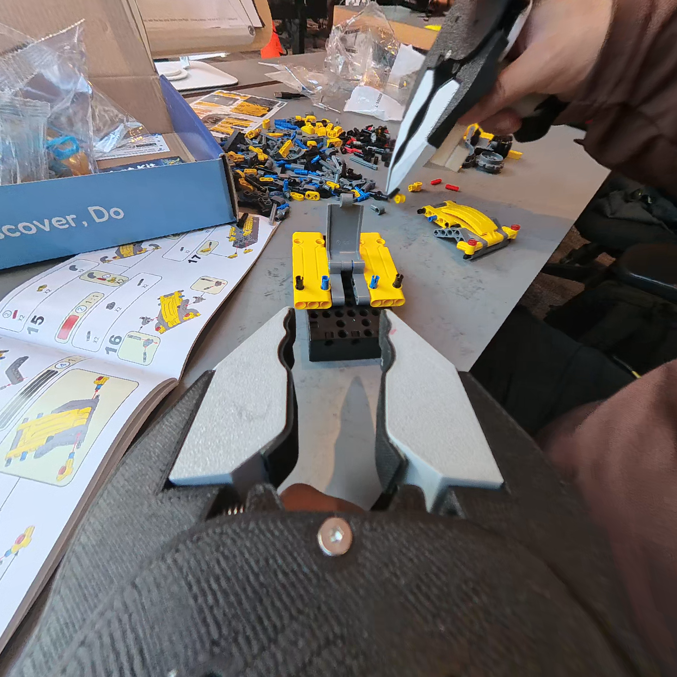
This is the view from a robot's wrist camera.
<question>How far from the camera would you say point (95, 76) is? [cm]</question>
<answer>31.0 cm</answer>
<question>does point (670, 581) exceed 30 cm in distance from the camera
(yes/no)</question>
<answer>no</answer>
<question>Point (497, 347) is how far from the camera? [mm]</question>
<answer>330 mm</answer>
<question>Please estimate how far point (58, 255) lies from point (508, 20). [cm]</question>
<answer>36.3 cm</answer>
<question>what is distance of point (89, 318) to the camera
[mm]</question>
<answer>179 mm</answer>
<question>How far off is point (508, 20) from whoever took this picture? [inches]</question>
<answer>7.7 in</answer>
